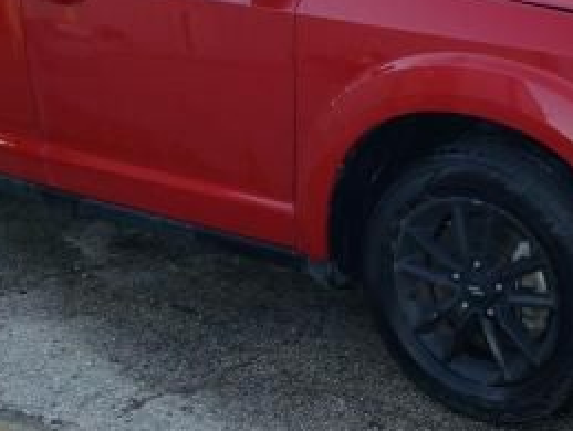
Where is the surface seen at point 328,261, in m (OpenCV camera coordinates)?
(0.12, 0.13, 3.24)

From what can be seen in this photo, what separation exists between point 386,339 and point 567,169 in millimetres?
805

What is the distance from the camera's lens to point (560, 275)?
2696mm

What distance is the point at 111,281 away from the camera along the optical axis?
169 inches

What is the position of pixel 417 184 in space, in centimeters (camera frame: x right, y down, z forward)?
(35, -8, 293)

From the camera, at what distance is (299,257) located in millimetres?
3277

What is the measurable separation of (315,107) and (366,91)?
199 millimetres

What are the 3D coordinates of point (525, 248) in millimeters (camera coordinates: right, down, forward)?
(616, 86, 2828)

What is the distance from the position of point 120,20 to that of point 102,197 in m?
0.65

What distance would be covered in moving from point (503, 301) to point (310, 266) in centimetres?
63

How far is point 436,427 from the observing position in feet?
10.1

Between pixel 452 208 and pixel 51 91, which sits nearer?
pixel 452 208

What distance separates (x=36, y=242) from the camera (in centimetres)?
482

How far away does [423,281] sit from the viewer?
9.96 ft

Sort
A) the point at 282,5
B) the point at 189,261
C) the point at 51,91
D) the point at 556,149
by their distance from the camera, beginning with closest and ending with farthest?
the point at 556,149 < the point at 282,5 < the point at 51,91 < the point at 189,261

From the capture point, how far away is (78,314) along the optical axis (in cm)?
401

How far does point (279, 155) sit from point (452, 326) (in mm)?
690

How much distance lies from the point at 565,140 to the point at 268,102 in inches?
36.8

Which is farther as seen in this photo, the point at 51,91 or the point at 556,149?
the point at 51,91

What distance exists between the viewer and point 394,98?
283 centimetres

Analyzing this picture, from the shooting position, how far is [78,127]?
3742 millimetres

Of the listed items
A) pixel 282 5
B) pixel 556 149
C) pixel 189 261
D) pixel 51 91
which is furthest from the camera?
pixel 189 261

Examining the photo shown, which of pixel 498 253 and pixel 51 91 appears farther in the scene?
pixel 51 91
